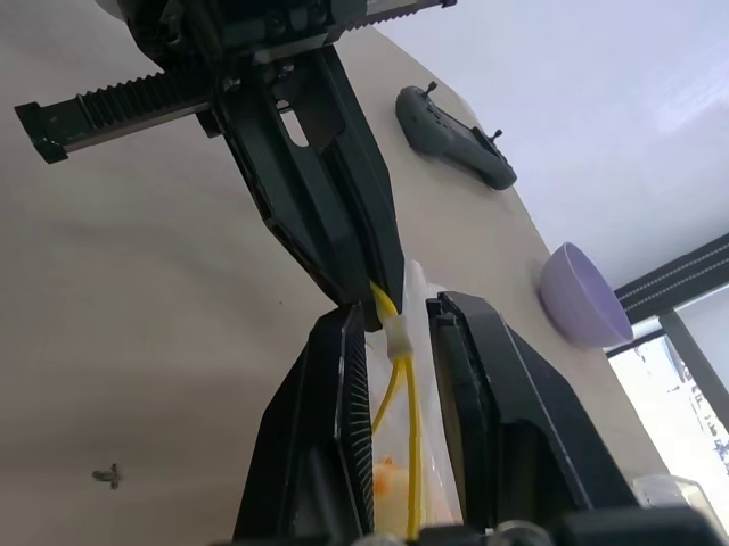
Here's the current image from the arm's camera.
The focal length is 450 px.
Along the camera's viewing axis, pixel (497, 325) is 7.5 centimetres out.
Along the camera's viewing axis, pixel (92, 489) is 13.0 centimetres out.
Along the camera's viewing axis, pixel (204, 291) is 19.3 centimetres out.
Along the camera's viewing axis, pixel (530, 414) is 6.0 centimetres out.
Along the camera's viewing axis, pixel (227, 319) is 19.5 centimetres out.
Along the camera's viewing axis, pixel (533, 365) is 6.7 centimetres out.
